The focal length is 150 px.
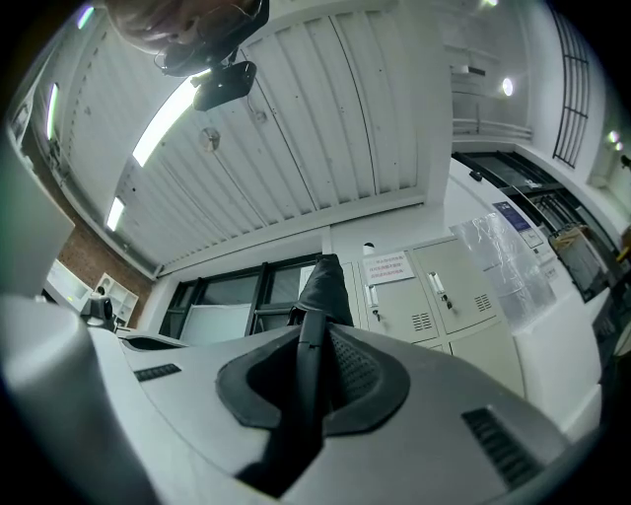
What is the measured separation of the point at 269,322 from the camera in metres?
1.54

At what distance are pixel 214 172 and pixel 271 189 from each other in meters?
0.70

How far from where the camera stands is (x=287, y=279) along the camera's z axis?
6.336 feet

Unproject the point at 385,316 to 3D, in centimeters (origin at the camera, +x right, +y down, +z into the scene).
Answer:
(27.2, 25.9, 52.9)

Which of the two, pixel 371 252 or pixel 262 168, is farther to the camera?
pixel 262 168

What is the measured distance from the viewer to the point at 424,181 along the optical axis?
1.26m

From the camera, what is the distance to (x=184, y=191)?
1.49 metres

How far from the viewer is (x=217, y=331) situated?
1.63 meters

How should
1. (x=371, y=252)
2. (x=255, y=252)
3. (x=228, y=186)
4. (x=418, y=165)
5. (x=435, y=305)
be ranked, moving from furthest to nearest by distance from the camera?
(x=255, y=252) > (x=228, y=186) > (x=418, y=165) > (x=371, y=252) > (x=435, y=305)

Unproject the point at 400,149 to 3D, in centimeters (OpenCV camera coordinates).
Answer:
(82.6, -100.0, 118.9)

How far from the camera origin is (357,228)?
5.068 ft

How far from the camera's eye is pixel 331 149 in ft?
4.11

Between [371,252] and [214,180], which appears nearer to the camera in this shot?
[371,252]

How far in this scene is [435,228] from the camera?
1.20 m

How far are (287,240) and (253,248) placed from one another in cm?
52.2

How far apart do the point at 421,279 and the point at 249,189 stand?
1779 millimetres

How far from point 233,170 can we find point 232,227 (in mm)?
858
